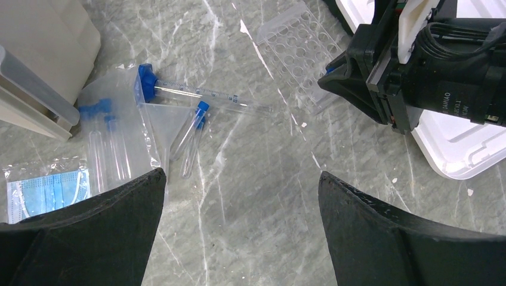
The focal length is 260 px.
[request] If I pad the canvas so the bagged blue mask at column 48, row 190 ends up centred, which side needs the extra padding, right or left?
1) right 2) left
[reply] 2) left
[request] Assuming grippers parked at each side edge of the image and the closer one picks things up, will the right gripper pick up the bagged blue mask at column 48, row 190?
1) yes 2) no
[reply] 2) no
